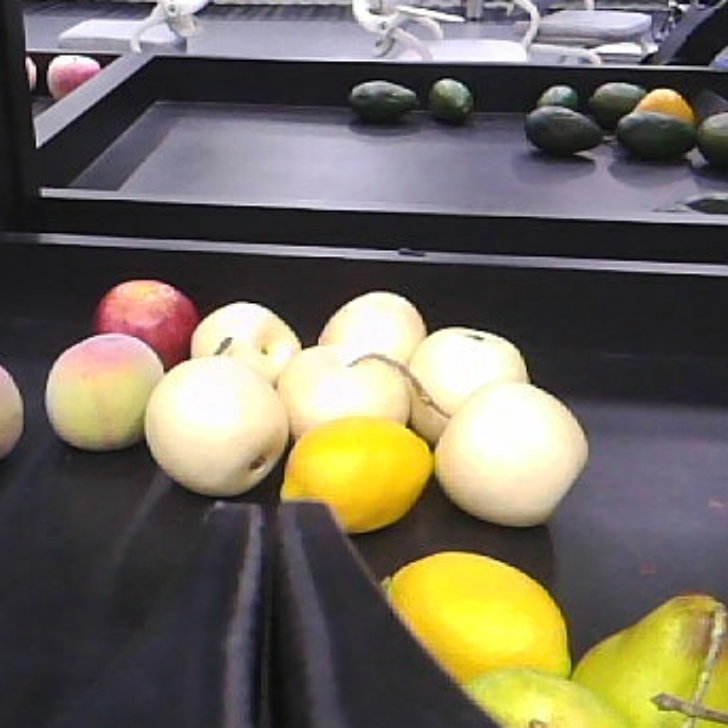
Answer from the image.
The apple wider than 200 millimeters?
A. Yes
B. No
B
To sit in the horizontal centre of the image, should the apple move right or left?
A. right
B. left
A
